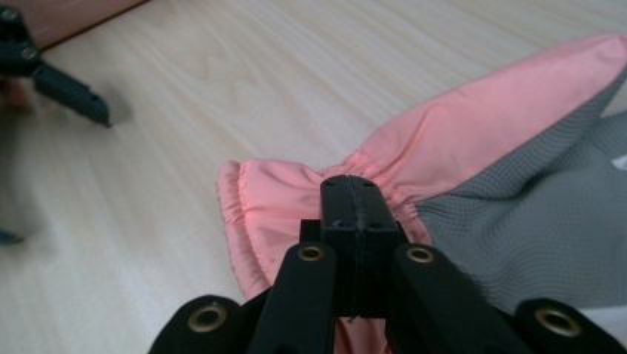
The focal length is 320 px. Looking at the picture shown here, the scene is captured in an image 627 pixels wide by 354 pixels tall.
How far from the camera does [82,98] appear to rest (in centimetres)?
18.2

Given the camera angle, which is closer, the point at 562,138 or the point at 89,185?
the point at 562,138

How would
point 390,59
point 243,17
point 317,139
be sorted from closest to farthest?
point 317,139, point 390,59, point 243,17

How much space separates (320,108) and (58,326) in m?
0.168

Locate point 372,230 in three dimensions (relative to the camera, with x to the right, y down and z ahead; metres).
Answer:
(0.014, 0.013, 0.076)

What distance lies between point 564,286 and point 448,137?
6.9 cm

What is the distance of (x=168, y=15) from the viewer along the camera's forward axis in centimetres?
25.6

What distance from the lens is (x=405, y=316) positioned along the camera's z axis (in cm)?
6.4

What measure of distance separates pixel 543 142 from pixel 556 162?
0.058ft

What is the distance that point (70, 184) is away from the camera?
18.6 centimetres

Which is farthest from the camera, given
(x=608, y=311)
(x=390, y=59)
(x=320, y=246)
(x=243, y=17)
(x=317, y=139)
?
(x=243, y=17)

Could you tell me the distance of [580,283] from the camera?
0.106 m

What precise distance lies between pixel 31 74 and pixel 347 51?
18.3cm

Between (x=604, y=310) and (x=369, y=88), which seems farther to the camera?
(x=369, y=88)

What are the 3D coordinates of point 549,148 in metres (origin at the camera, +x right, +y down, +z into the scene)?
(0.097, -0.012, 0.131)

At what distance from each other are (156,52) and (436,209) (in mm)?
219

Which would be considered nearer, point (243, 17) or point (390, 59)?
point (390, 59)

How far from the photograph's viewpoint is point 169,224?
0.165 m

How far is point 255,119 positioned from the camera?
0.192 meters

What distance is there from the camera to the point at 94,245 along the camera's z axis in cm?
16.5

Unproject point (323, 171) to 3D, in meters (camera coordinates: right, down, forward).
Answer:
(0.005, -0.003, 0.166)

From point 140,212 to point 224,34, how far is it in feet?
0.463

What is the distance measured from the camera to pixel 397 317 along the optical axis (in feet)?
0.225
